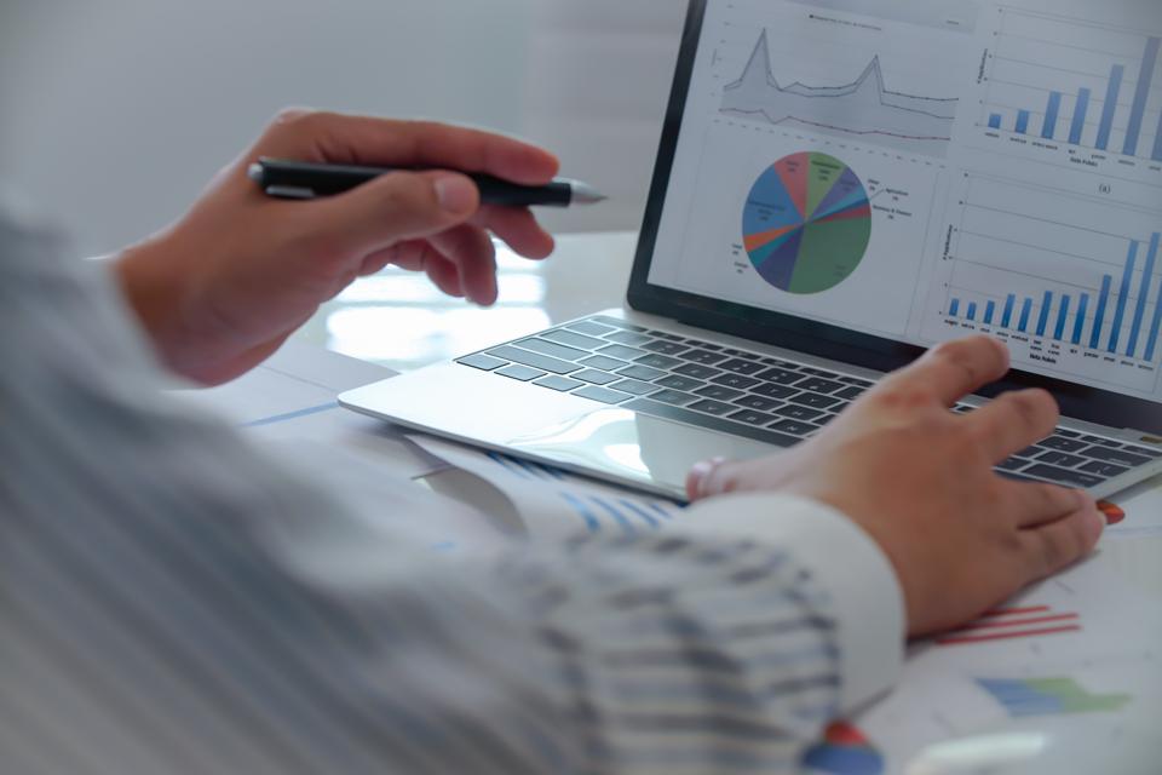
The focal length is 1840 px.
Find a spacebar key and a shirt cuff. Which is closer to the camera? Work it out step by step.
Spacebar key: pixel (708, 423), depth ≈ 76.0 cm
Shirt cuff: pixel (834, 572), depth ≈ 56.5 cm
Depths: 56.5 < 76.0
Closer to the camera: shirt cuff
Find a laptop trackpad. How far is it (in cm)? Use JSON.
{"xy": [636, 447], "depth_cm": 73.4}
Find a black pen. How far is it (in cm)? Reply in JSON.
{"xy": [354, 177], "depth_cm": 73.1}
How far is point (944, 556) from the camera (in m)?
0.604
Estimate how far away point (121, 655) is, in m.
0.481
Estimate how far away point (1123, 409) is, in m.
0.790
